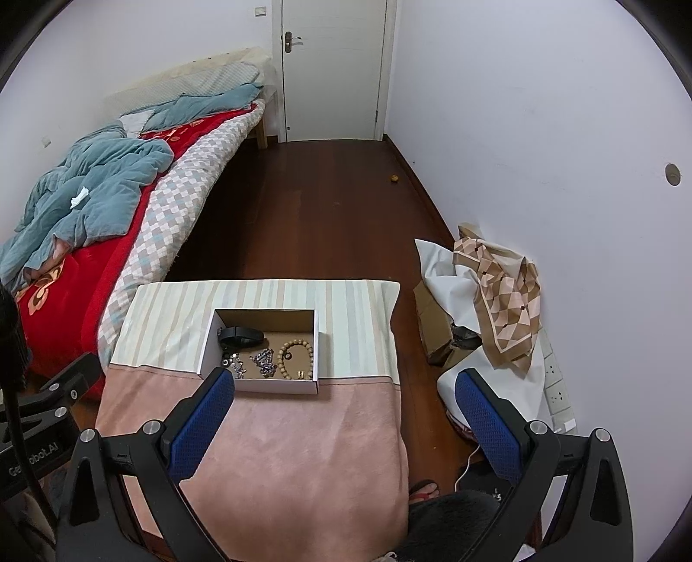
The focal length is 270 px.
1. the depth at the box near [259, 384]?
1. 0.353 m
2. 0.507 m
1
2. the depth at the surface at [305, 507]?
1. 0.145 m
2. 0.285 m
2
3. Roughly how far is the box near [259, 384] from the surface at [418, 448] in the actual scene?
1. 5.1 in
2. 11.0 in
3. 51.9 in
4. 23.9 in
4
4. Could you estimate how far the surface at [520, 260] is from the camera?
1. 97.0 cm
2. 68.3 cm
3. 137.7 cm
2
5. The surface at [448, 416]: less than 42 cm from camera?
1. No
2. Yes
1
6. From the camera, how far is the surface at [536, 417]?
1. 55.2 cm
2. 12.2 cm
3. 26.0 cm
1
